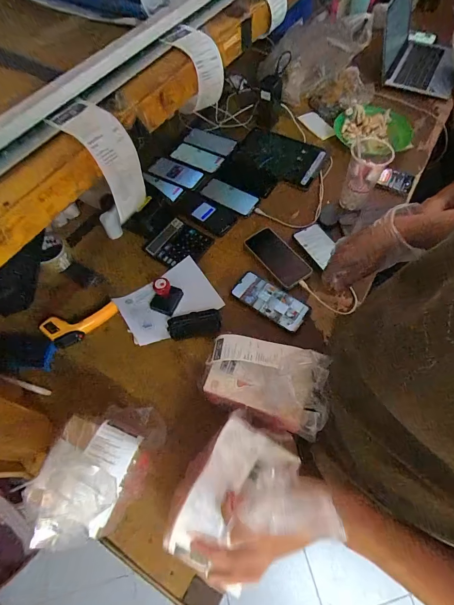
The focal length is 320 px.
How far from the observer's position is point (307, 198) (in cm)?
85.7

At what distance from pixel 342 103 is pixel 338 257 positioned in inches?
27.42

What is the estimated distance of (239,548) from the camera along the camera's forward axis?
0.35 m

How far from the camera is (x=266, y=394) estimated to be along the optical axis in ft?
1.72

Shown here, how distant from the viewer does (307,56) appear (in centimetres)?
94.9

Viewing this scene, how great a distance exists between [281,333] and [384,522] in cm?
38.1

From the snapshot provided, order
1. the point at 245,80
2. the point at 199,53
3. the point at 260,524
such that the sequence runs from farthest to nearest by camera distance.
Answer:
the point at 245,80 → the point at 199,53 → the point at 260,524

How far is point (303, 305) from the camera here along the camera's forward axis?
69.8cm

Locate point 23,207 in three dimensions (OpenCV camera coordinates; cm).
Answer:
(-21.2, -9.9, 33.2)

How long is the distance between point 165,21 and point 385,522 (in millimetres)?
715

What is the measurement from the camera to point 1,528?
1.18 m

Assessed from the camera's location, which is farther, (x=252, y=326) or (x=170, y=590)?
(x=252, y=326)

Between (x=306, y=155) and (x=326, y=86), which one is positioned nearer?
(x=306, y=155)

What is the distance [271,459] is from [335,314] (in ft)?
1.23

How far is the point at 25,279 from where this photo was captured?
0.71 meters

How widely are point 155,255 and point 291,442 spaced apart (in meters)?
0.51

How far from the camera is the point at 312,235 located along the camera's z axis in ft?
2.56

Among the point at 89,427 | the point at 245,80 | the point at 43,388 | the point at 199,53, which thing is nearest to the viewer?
the point at 89,427

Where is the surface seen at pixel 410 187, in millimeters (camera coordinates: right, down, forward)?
(502, -315, 875)

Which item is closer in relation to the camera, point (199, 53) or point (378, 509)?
point (378, 509)

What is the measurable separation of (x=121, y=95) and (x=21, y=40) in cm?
23.2

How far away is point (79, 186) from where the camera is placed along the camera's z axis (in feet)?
1.24

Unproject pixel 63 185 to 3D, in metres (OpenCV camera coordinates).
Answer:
(-0.185, -0.132, 0.360)
